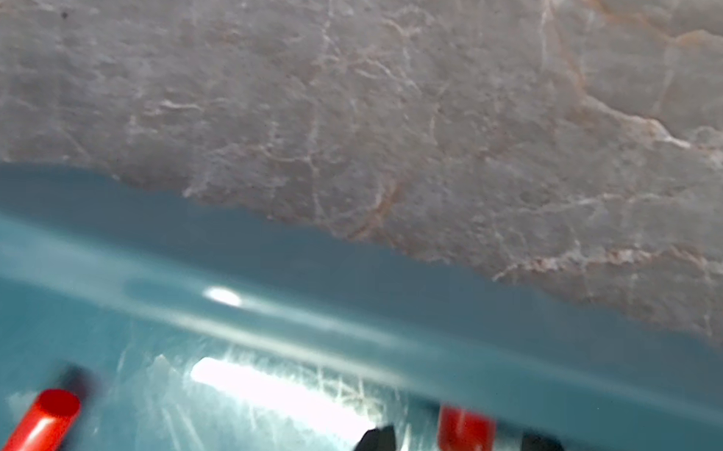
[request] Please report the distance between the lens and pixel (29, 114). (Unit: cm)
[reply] 12.8
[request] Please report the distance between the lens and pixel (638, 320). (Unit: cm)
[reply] 9.9
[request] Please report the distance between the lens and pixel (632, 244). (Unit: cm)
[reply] 9.7
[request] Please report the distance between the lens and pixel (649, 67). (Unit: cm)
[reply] 9.0
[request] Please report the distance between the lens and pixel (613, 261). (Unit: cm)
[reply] 9.9
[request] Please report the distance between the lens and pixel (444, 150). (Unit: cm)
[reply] 10.4
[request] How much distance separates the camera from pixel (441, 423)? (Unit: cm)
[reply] 10.9
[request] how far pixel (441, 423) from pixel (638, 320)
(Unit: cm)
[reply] 4.7
